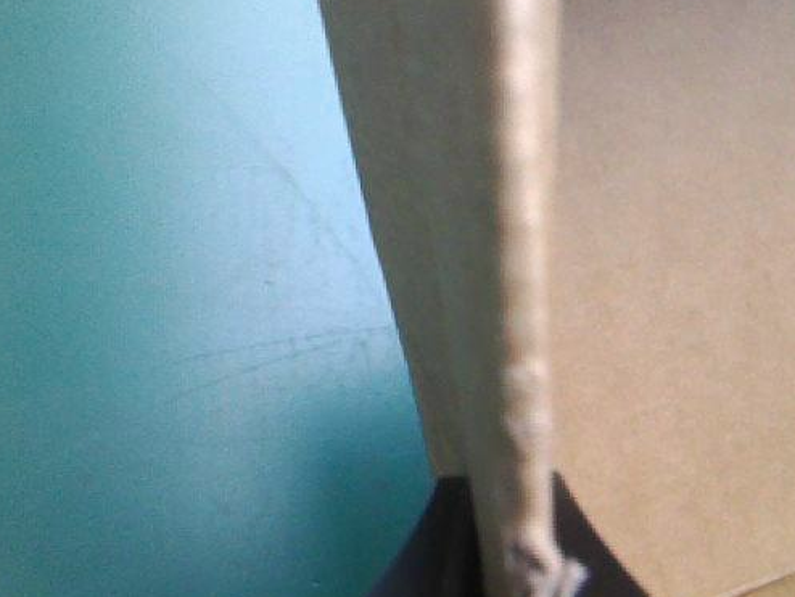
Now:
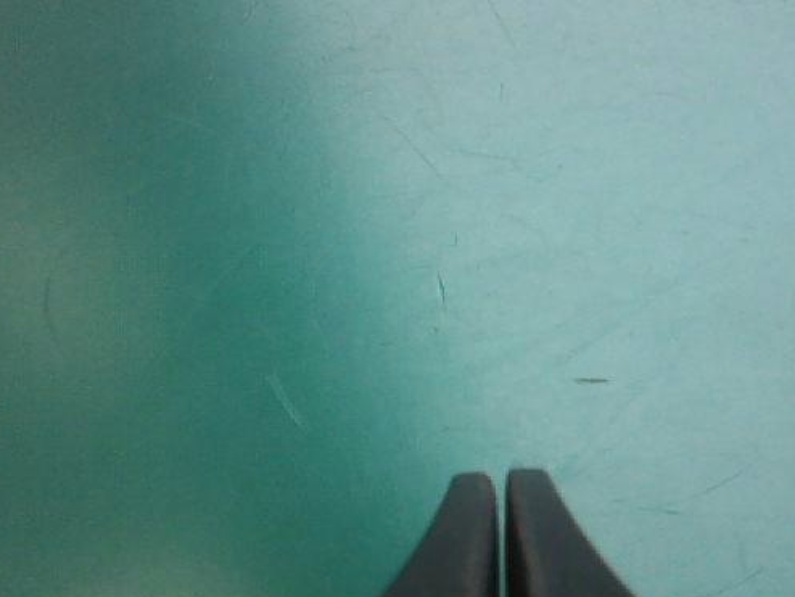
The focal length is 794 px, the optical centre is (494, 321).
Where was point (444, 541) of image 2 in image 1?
on the gripper
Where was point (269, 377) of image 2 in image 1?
out of view
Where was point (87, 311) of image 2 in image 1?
out of view
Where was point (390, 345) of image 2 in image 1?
out of view
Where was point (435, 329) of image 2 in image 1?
out of view
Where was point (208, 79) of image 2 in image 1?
out of view
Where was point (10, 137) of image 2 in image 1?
out of view
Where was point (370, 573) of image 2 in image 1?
out of view
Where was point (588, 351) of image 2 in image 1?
out of view
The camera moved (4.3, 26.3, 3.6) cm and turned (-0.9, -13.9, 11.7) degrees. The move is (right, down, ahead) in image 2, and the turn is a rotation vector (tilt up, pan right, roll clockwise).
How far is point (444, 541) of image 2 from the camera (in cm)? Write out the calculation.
In image 1: it moves with the camera, so can't triangulate
Depth ≈ 9.4 cm
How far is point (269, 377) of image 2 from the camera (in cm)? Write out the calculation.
In image 1: out of view, so can't triangulate
Depth ≈ 22.2 cm
